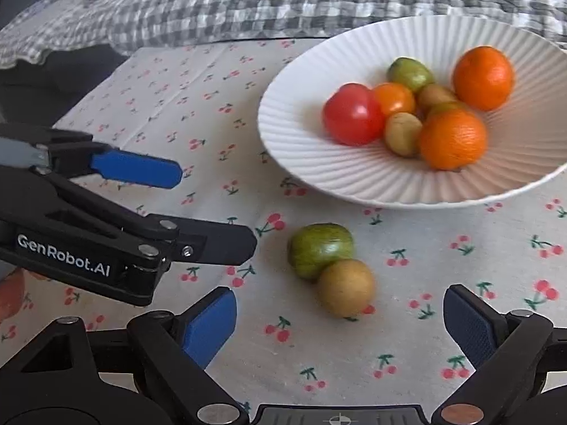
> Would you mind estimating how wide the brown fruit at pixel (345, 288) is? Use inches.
Approximately 1.1 in.
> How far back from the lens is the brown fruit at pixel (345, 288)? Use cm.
Depth: 18.4 cm.
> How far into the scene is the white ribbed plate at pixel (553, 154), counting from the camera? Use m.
About 0.195 m from the camera.
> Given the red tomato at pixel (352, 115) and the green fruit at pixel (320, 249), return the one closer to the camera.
I'd say the green fruit.
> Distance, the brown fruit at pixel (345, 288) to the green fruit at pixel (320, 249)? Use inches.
About 1.0 in, straight-line.
